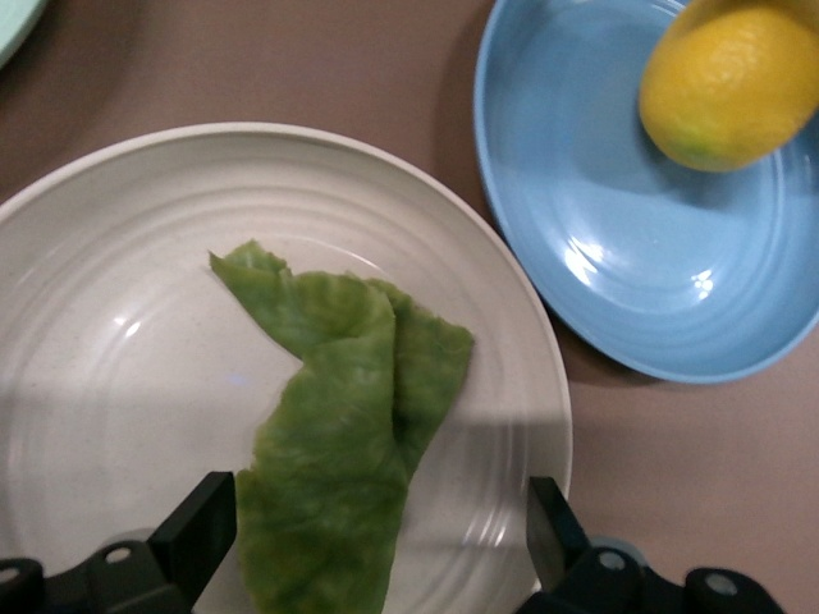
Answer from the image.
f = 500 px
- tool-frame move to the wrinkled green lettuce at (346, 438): 0.9cm left, 2.7cm up, 1.7cm back
